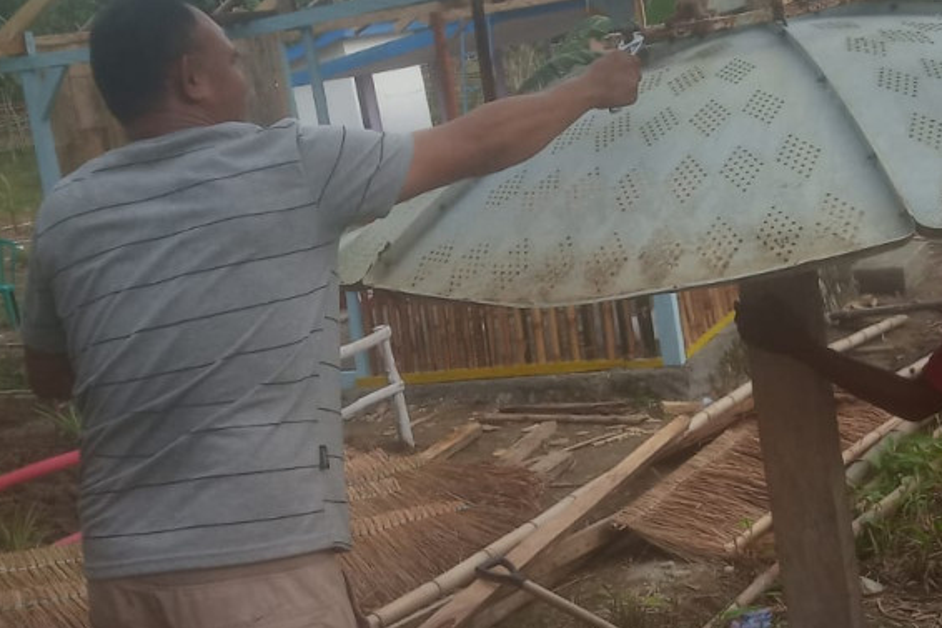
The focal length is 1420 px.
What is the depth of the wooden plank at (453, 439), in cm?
760.9
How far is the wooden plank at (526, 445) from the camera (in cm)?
769.1
